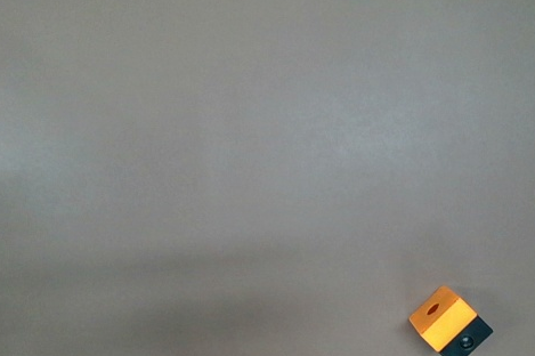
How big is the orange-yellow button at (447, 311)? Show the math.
Physical span: about 7.0 cm
Edge pixels: (422, 336), (461, 298)
Span in pixels = sqrt((461 - 422)^2 + (336 - 298)^2) = 54 px
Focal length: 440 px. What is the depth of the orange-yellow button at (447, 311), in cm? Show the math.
Distance from the camera = focal length * physical span / span in pixels = 440 * 7.0 / 54 = 57.0 cm
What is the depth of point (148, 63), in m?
0.603
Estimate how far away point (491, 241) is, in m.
0.628
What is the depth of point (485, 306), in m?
0.641
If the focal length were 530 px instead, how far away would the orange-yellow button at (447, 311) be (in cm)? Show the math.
Distance from the camera = focal length * physical span / span in pixels = 530 * 7.0 / 54 = 68.7 cm
